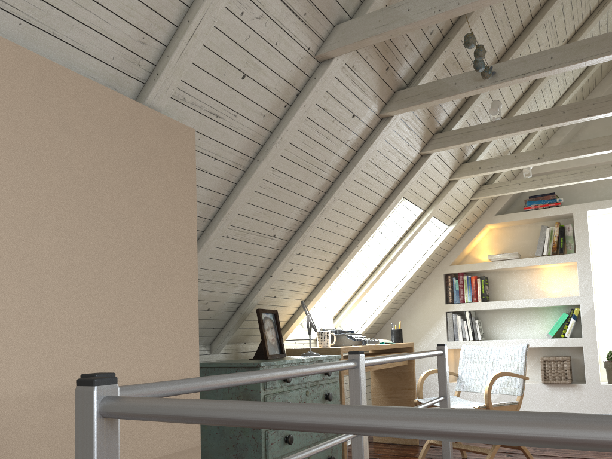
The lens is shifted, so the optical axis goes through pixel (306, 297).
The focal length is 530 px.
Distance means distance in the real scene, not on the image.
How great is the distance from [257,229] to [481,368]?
1.96 meters

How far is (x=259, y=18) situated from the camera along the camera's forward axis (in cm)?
163

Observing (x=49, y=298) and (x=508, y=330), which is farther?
(x=508, y=330)

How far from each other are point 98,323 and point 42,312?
15 cm

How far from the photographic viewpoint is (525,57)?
82.8 inches

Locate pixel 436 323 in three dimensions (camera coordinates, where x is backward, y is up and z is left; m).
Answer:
(-4.59, -0.22, -1.14)

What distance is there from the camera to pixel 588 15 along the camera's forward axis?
10.2ft

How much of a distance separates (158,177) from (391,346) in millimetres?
2583

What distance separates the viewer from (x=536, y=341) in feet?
13.7

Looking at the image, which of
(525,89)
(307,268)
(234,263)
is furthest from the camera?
(525,89)

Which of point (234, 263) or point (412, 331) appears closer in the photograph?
point (234, 263)

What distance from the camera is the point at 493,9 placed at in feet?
7.95

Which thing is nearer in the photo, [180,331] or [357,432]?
[357,432]

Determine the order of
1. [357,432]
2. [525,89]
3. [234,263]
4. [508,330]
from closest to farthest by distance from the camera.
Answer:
[357,432], [234,263], [525,89], [508,330]

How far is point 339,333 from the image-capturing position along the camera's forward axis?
3.51 meters

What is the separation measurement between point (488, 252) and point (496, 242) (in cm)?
11

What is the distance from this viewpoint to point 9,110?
1158 millimetres

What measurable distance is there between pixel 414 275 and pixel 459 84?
217 centimetres

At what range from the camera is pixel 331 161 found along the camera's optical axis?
2.43 m

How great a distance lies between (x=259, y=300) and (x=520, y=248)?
8.78 feet

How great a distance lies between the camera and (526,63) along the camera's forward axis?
6.89 feet

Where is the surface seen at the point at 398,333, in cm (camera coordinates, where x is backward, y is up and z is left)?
(-415, -28, -73)

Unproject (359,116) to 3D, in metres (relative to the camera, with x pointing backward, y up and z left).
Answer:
(-2.33, 0.80, -0.24)
